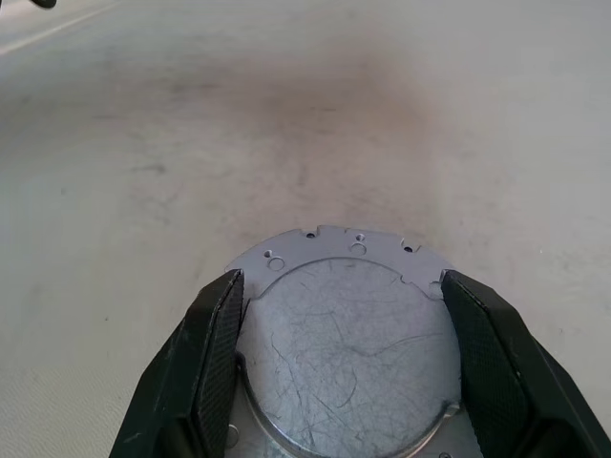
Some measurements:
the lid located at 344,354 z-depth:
9.2 centimeters
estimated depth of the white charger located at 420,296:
no white charger in view
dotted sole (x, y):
not found
